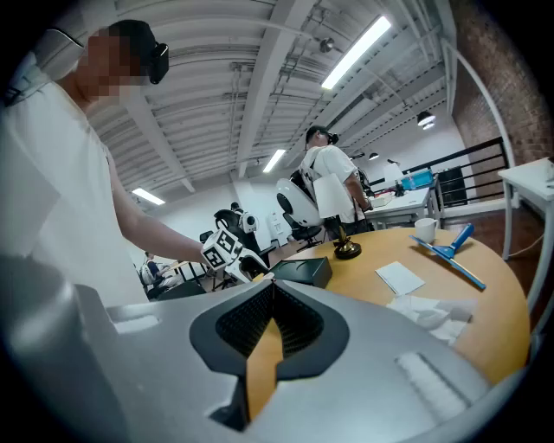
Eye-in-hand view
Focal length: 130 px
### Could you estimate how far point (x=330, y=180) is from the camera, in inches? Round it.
Roughly 22 inches

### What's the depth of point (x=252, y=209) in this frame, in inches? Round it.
Roughly 171 inches

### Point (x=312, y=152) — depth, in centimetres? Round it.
Roughly 91 centimetres

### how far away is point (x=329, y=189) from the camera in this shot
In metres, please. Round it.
Roughly 0.57 metres

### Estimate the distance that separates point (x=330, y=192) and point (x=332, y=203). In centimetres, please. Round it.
Roughly 5 centimetres

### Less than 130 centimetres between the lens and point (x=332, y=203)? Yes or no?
Yes

